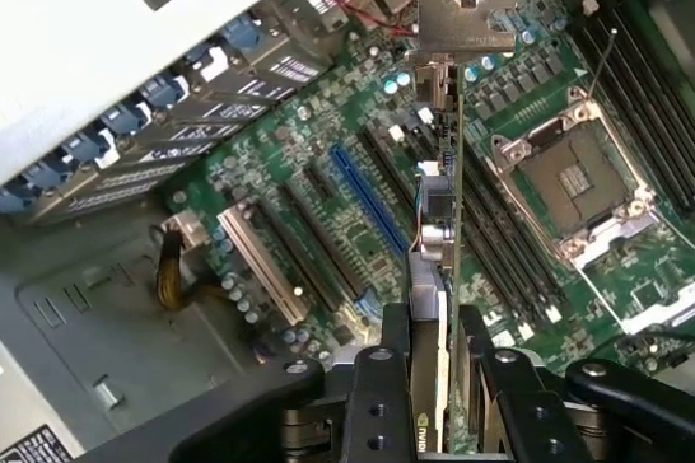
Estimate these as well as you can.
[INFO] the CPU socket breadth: 3.0 inches
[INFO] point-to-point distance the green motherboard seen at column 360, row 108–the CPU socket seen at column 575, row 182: 5.6 inches
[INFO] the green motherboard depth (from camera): 12.5 inches
